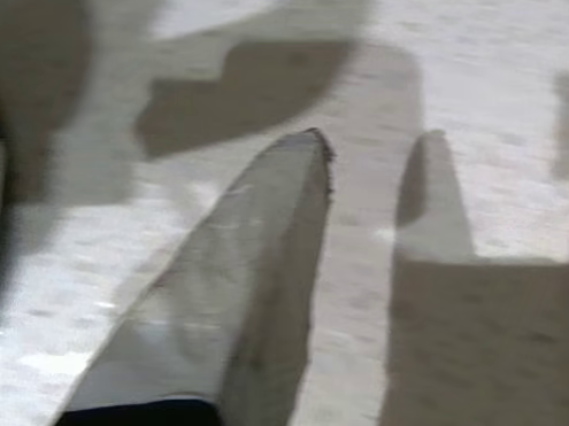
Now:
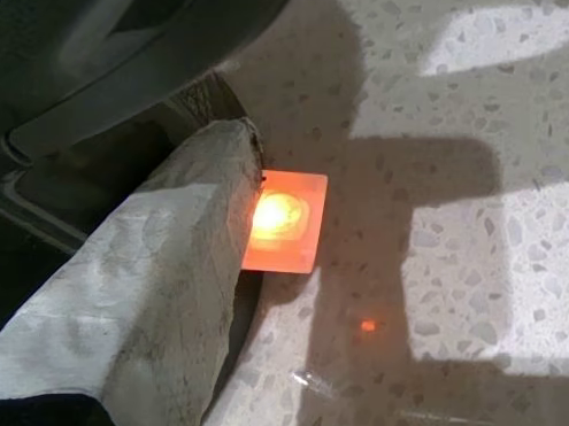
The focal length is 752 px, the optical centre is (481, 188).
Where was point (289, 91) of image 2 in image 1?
[19, 66]
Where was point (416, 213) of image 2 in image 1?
[137, 170]
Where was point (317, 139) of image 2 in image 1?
[48, 109]
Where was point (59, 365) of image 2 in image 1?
on the gripper
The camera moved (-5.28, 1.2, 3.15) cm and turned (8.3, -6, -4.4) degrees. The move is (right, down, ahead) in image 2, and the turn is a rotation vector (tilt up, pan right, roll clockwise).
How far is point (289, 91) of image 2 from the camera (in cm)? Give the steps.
Match in image 1: (19, 66)
Lens distortion: small
Corrected for the turn = (19, 66) rotated by (-8.3, 6, 4.4) degrees = (133, 150)
Shift in x = 133 − 289 = -156 px
Pixels from centre = 133 − 481 = -348 px
Depth = (focal length × move right − pixels from centre × move ahead) ÷ shift = (752 × (-5.28) − (-348) × 3.15) ÷ (-156) = (-3970.56 − (-1096.2)) ÷ (-156) = -2874.36 ÷ (-156) = 18.4 cm
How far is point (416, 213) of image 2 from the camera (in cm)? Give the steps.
Match in image 1: (137, 170)
Lens distortion: small
Corrected for the turn = (137, 170) rotated by (-8.3, 6, 4.4) degrees = (225, 255)
Shift in x = 225 − 416 = -191 px
Pixels from centre = 225 − 481 = -256 px
Depth = (focal length × move right − pixels from centre × move ahead) ÷ shift = (752 × (-5.28) − (-256) × 3.15) ÷ (-191) = (-3970.56 − (-806.4)) ÷ (-191) = -3164.16 ÷ (-191) = 16.6 cm
